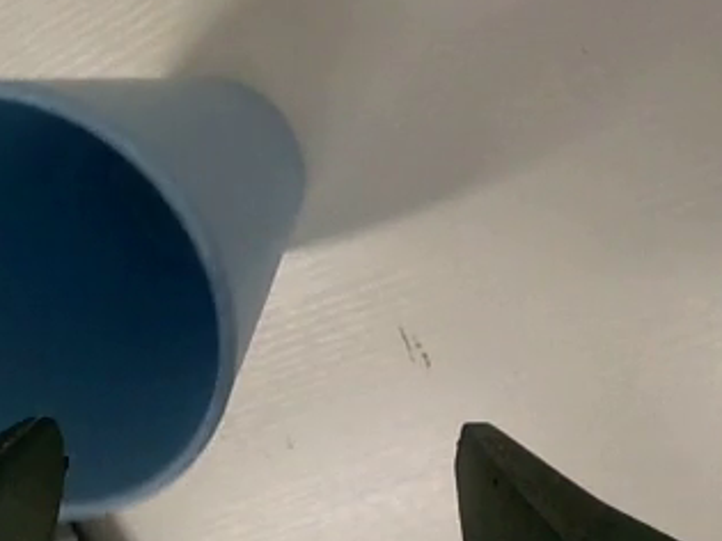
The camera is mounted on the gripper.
Query: Range to point (289, 154) in millimetres? Tell me briefly.
Result: The z-distance from the camera to point (289, 154) is 258mm.
Query: Along the viewing direction, how far away is point (335, 28) in millimetres? Tell me briefly.
Result: The distance from the camera to point (335, 28) is 260mm.
Query: How far into the scene is point (150, 51), counting from the camera in millimetres? Tell me briefly.
Result: The image puts point (150, 51) at a depth of 269mm.
Query: In this image, is point (46, 438) over 64mm away from the camera? Reply YES or NO.
Result: YES
Query: How far is point (335, 28) to point (124, 30) in millimetres? Tell me briefly.
Result: From point (335, 28) to point (124, 30) it is 64mm.
Query: How far back from the lens is point (303, 177) in millimetres? Tell me briefly.
Result: The camera sees point (303, 177) at a depth of 272mm.
